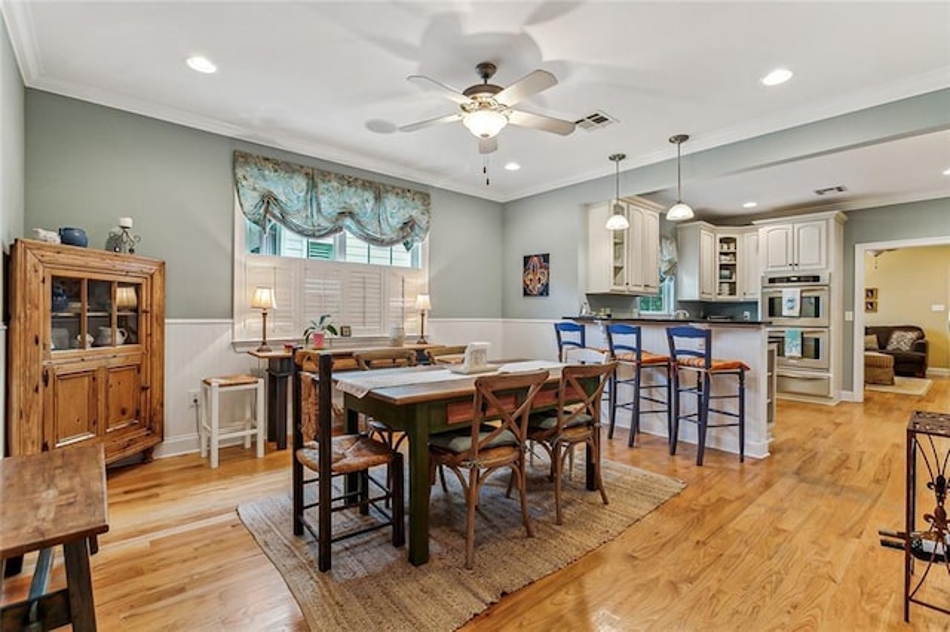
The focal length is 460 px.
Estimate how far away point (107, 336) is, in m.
3.256
